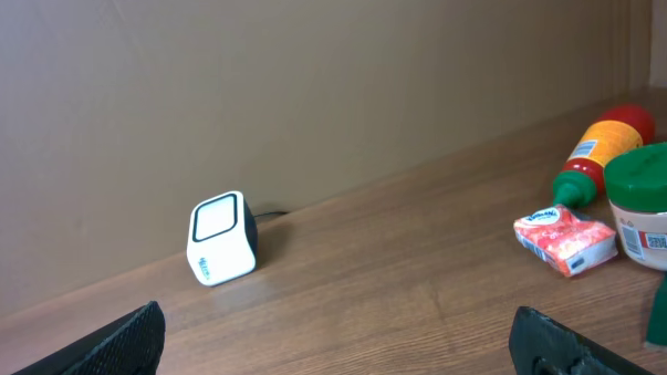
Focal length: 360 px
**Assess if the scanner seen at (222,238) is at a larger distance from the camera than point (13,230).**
No

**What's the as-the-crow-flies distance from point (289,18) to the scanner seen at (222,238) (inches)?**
~13.1 in

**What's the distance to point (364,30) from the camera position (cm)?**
~54.4 cm

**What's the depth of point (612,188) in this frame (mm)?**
~284 mm

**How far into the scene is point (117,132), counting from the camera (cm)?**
~57.5 cm

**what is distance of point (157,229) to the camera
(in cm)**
~64.5 cm

